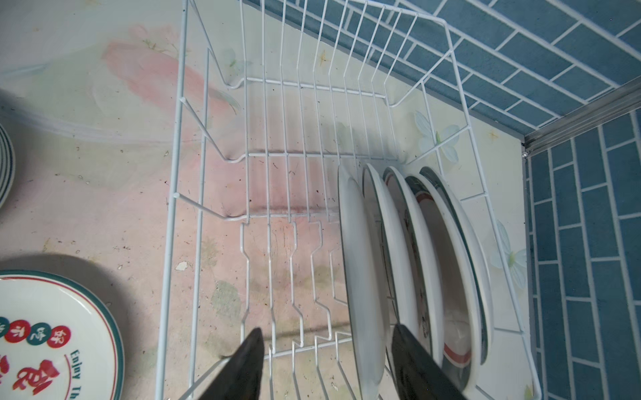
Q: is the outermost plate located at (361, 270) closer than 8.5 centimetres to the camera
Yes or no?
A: no
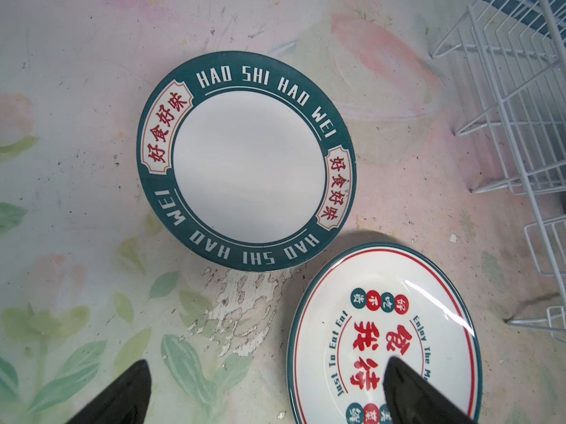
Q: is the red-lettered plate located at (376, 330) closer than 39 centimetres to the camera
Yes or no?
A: yes
